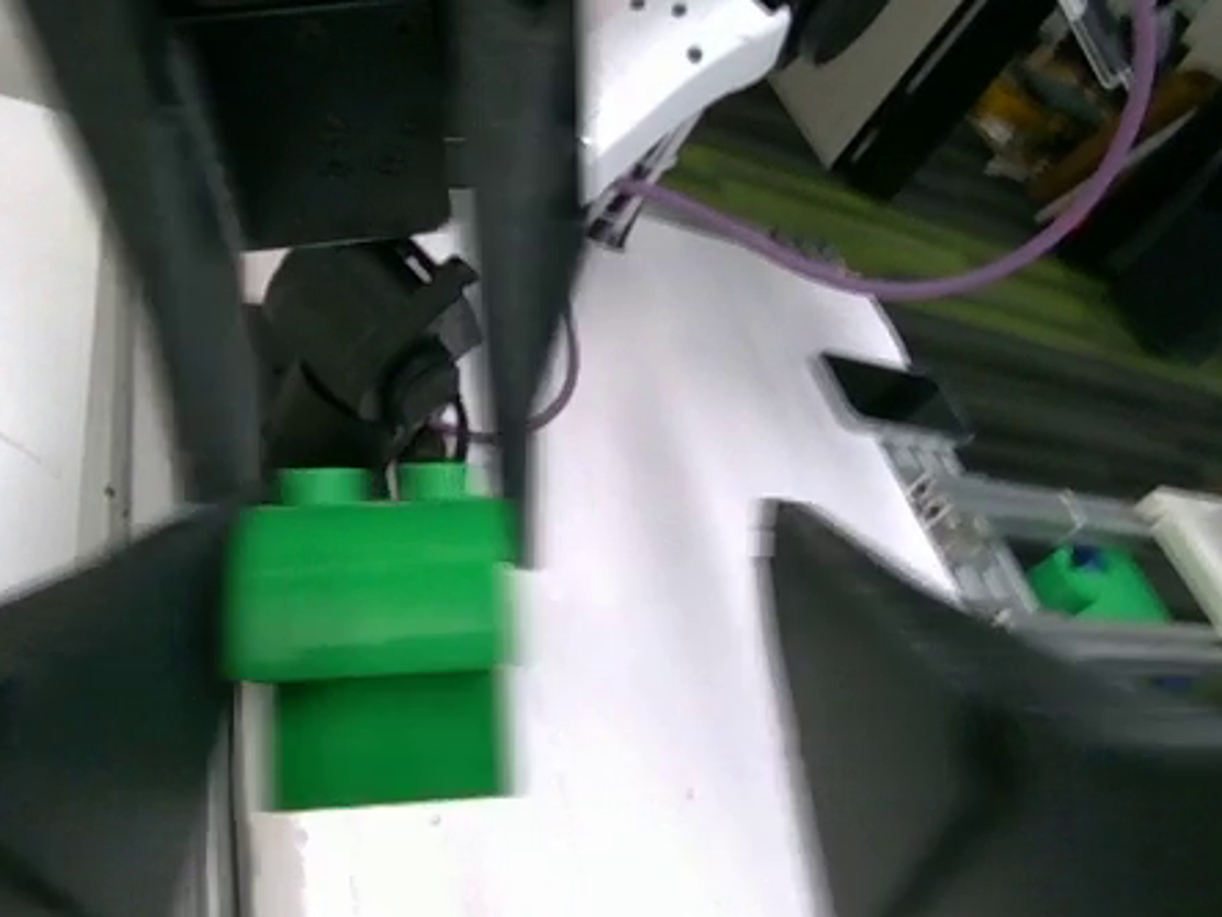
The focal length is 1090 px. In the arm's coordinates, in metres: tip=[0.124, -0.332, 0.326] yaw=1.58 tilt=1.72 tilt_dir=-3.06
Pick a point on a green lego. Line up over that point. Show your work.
Green lego: at (367, 604)
Going straight down, the gripper lands: below the picture
Error right in the picture ≈ -0.017 m
Error up in the picture ≈ -0.022 m (measured parallel to the ground, though from here the point appears above the landing spot)
Picture right, in the arm's axes = (cos(yaw), sin(yaw)) = (cos(1.58), sin(1.58)) = (-0.009, 1.000)
Picture up, in the arm's axes = (-sin(yaw), cos(yaw)) = (-1.000, -0.009)
Move = error right × picture right + error up × picture up = -0.017 × (-0.009, 1.000) + (-0.022) × (-1.000, -0.009) = (0.022, -0.017) m
Goal = tip + move = (0.124, -0.332) + (0.022, -0.017) = (0.146, -0.349) m
Length of the move = √(0.022² + (-0.017)²) = 0.028 m
Lined up to begin with (within 0.02 m)? 0.028 ≥ 0.02, so no
